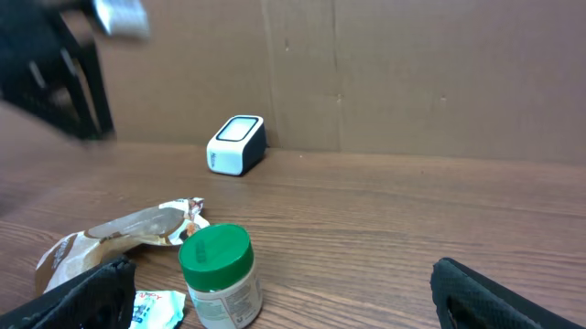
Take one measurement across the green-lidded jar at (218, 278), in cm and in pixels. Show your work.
Actual span ≈ 6.1 cm
Opposite edges: (188, 285), (256, 270)
Apparent span = √((256 − 188)² + (285 − 270)²) = 70 px
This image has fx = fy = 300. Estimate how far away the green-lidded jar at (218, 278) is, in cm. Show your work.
Depth = focal length × actual span / apparent span = 300 × 6.1 / 70 = 26.1 cm
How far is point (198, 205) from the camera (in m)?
0.438
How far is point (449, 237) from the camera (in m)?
0.370
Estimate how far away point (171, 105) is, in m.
0.796
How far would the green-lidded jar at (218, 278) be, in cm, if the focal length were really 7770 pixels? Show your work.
Depth = focal length × actual span / apparent span = 7770 × 6.1 / 70 = 677.1 cm
